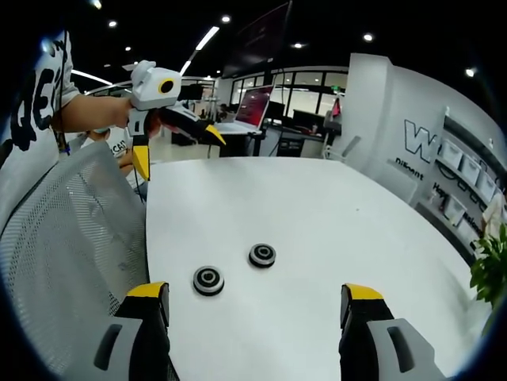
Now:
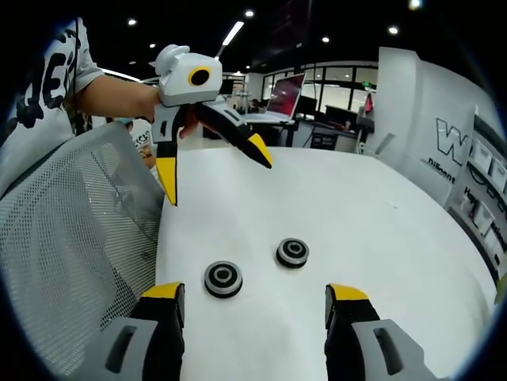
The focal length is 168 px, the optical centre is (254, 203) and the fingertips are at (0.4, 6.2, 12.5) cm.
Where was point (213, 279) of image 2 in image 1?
[200, 280]
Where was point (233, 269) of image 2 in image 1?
[216, 272]
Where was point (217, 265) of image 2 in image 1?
[203, 269]
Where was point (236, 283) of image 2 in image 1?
[219, 283]
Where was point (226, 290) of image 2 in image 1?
[211, 289]
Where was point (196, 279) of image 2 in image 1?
[185, 282]
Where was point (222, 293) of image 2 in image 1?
[208, 291]
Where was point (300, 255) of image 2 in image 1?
[268, 257]
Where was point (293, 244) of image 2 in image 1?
[262, 248]
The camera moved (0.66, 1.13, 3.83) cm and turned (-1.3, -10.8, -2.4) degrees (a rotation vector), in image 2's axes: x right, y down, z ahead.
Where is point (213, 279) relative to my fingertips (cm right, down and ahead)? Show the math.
Same point in image 1: (200, 280)
Lens distortion: too large to triangulate
Depth by eye ~ 16.4 cm
Right of the camera ~ -4.5 cm
Down from the camera ~ 8.2 cm
Offset = (right, down, depth) - fingertips = (-4.5, 8.2, 16.4) - (0.4, 6.2, 12.5) = (-4.9, 2.0, 3.9) cm
Between the fingers? no
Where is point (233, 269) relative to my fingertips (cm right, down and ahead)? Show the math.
Same point in image 1: (216, 272)
Lens distortion: too large to triangulate
Depth by eye ~ 17.9 cm
Right of the camera ~ -2.4 cm
Down from the camera ~ 7.4 cm
Offset = (right, down, depth) - fingertips = (-2.4, 7.4, 17.9) - (0.4, 6.2, 12.5) = (-2.8, 1.2, 5.4) cm
Between the fingers? no
